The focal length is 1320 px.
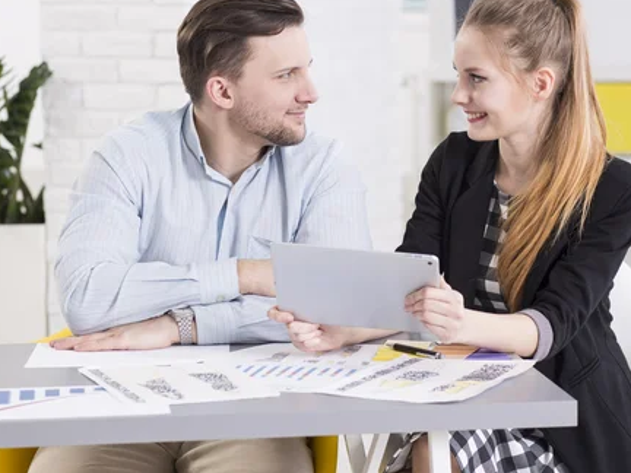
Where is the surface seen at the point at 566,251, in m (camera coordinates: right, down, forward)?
(0.43, 0.03, 2.25)

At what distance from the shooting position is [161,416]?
169cm

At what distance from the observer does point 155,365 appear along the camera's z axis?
79.5 inches

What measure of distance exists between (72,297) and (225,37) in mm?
564

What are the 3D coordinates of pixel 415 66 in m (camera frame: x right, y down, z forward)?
(0.77, -1.31, 10.14)

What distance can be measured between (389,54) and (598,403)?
343 centimetres

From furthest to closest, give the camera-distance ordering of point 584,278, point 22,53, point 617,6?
point 22,53
point 617,6
point 584,278

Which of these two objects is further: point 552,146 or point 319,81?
point 319,81

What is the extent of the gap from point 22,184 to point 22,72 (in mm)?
6294

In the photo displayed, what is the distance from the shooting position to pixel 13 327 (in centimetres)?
476

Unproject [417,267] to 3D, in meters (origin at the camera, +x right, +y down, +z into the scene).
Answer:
(0.15, 0.04, 1.89)

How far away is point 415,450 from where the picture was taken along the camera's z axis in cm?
202

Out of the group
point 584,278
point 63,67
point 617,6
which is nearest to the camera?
point 584,278

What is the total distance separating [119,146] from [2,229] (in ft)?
7.82

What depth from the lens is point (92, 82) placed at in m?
4.44

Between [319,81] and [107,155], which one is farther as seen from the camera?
[319,81]

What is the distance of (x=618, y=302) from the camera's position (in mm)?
2535

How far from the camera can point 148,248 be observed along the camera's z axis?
8.14ft

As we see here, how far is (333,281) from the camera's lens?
195 cm

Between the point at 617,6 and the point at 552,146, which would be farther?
the point at 617,6

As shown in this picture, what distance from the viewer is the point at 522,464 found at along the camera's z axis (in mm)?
2123

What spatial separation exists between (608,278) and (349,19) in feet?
10.3

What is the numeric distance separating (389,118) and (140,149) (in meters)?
3.05
